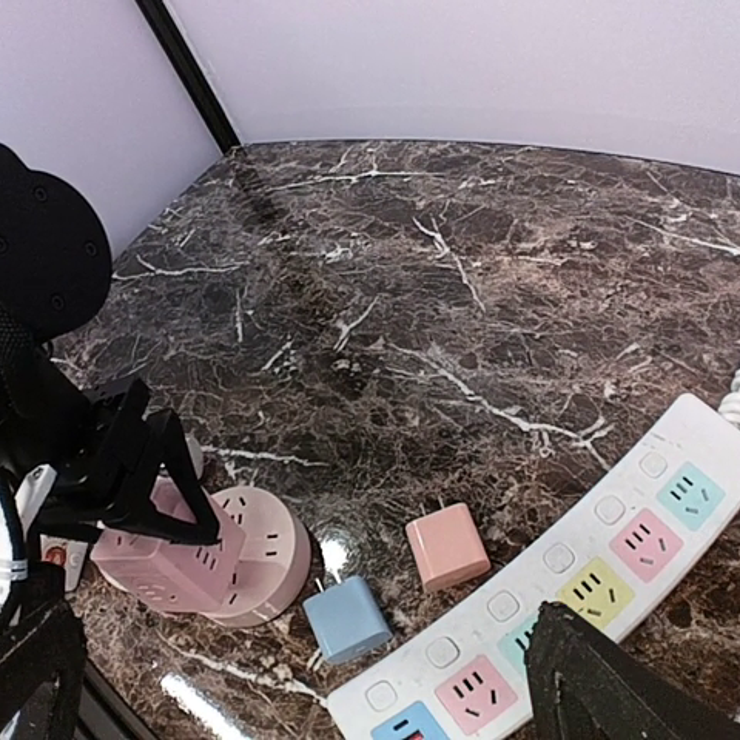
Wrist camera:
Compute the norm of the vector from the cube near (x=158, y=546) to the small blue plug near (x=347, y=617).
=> about 12 centimetres
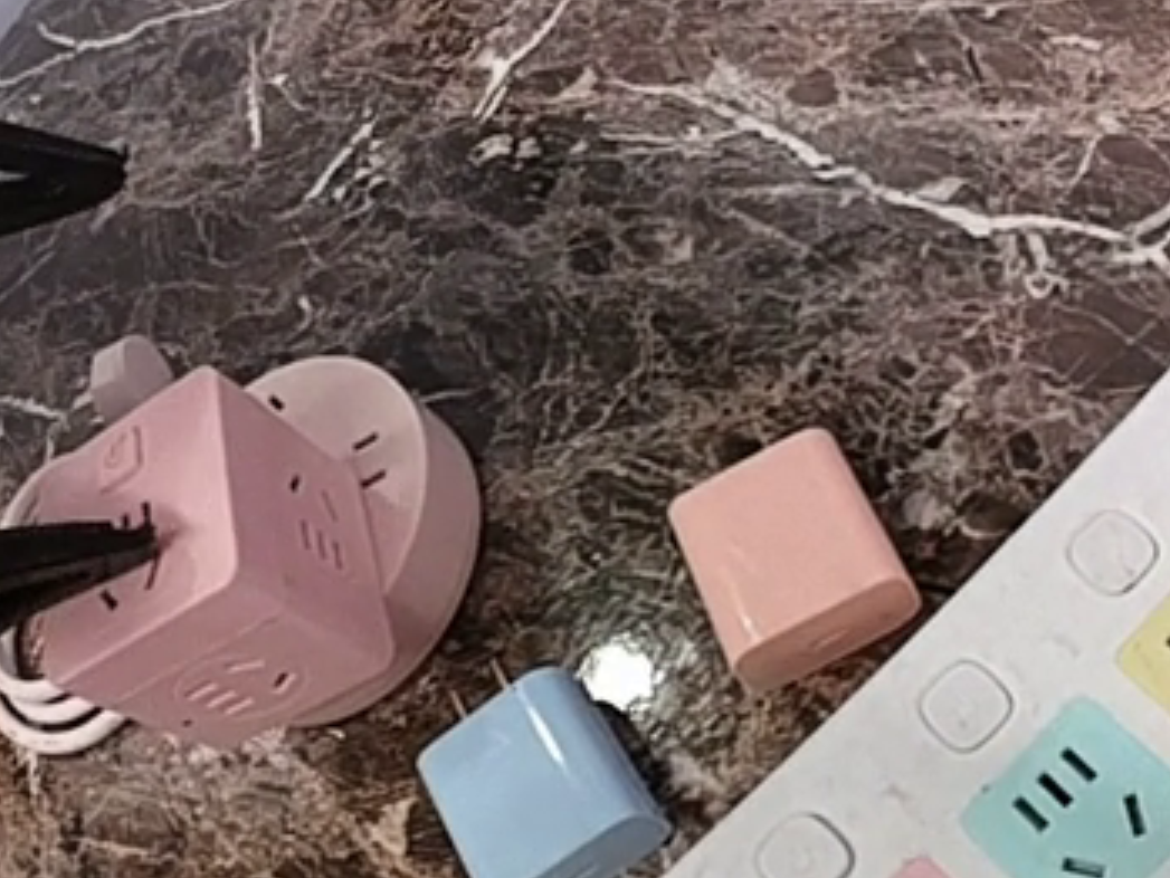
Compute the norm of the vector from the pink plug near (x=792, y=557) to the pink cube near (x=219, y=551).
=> about 12 centimetres
